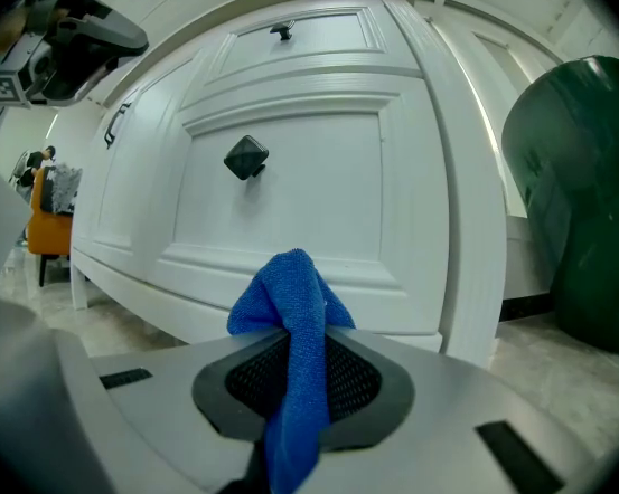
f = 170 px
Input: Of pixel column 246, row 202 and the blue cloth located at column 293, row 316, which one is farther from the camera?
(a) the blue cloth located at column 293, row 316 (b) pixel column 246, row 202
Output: (b) pixel column 246, row 202
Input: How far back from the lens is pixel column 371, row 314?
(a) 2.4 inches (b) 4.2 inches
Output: (b) 4.2 inches
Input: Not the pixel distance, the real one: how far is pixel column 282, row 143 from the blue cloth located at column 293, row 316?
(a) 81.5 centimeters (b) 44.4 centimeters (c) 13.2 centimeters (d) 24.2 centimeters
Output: (c) 13.2 centimeters
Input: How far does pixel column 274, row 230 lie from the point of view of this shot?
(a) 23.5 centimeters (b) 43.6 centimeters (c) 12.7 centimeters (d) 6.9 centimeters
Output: (c) 12.7 centimeters
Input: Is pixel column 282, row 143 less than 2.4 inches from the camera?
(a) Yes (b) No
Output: (b) No
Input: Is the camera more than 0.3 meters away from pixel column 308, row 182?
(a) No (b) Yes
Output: (a) No
